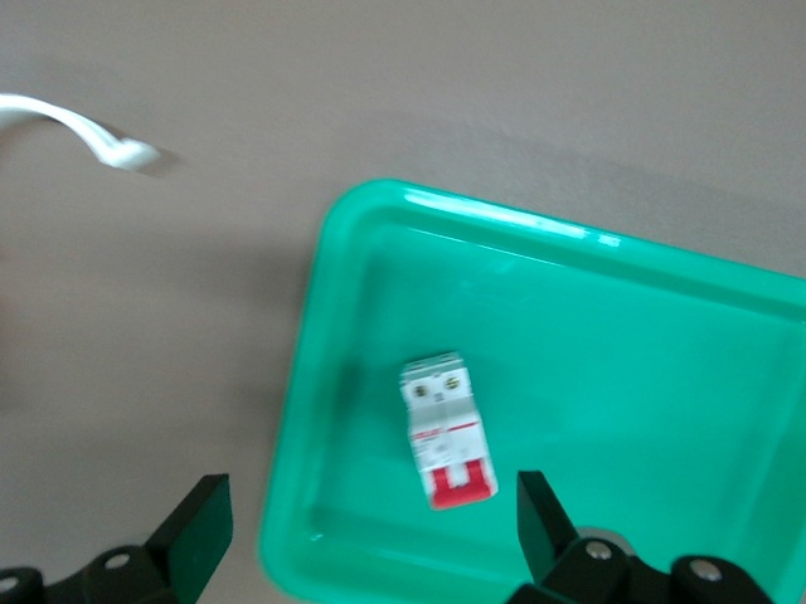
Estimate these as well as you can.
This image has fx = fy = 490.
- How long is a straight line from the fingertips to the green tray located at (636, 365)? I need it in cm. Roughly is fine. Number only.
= 20
